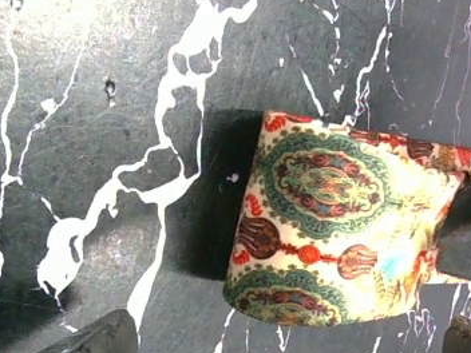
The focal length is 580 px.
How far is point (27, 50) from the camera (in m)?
0.13
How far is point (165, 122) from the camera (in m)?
0.16
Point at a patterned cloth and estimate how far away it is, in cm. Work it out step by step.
Location: (348, 190)
Edges: (348, 323), (383, 134)
Size in pixels = √((383 − 348)² + (323 − 134)²) = 192 px
Physical size ≈ 5.7 cm
Depth = focal length × physical size ÷ size in pixels = 580 × 5.7 ÷ 192 = 17.2 cm
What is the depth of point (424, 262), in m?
0.20
